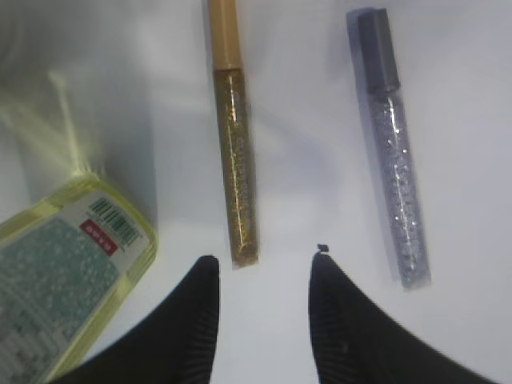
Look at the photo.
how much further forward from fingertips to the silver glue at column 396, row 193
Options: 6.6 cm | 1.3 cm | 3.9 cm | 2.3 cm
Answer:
6.6 cm
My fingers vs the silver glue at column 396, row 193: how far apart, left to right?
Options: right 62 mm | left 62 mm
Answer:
right 62 mm
